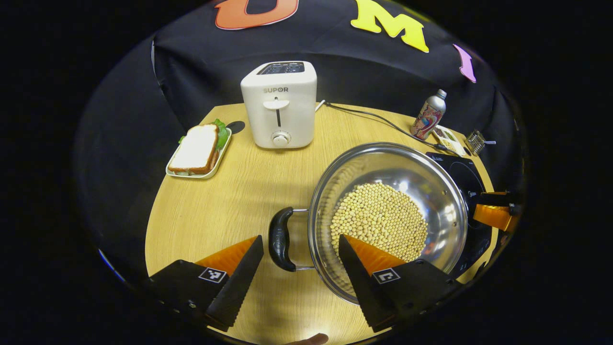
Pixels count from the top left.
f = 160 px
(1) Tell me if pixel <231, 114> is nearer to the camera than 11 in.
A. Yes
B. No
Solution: B.
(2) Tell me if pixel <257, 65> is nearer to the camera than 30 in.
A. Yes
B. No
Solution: A.
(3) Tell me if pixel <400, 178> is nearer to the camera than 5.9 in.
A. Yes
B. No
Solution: B.
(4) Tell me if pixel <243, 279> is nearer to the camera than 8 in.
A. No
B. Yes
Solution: B.
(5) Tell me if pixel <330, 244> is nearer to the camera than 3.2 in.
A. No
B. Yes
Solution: A.
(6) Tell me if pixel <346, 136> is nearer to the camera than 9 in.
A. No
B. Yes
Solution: A.
